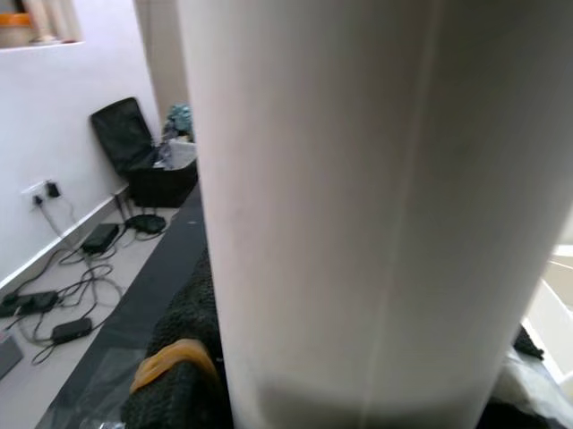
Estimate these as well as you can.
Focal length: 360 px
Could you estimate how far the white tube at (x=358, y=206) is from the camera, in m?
0.048 m
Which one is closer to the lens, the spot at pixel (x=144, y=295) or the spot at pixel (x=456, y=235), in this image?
the spot at pixel (x=456, y=235)
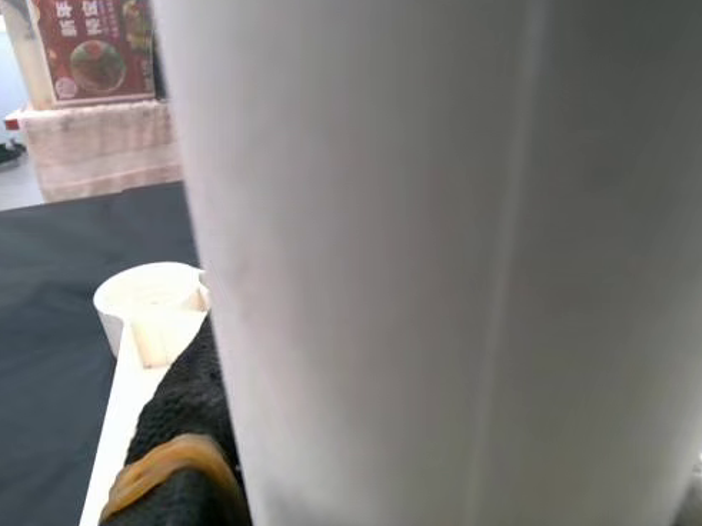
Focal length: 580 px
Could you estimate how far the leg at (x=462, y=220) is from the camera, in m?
0.047 m
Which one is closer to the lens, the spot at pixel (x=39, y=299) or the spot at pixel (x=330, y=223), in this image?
the spot at pixel (x=330, y=223)
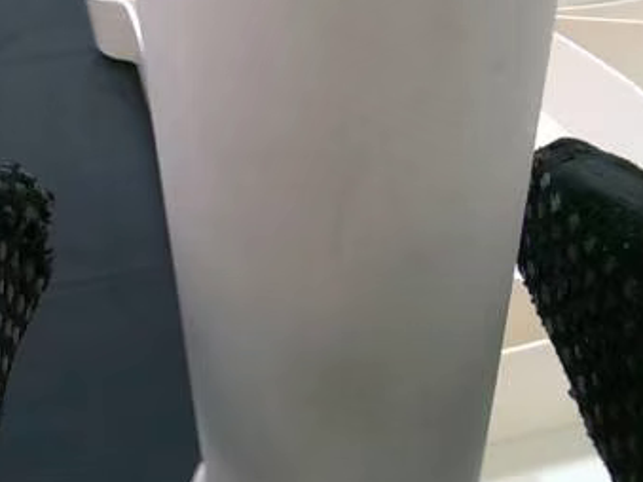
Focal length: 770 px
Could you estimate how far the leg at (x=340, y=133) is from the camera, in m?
0.068 m
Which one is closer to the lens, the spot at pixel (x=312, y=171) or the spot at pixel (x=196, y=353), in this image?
the spot at pixel (x=312, y=171)
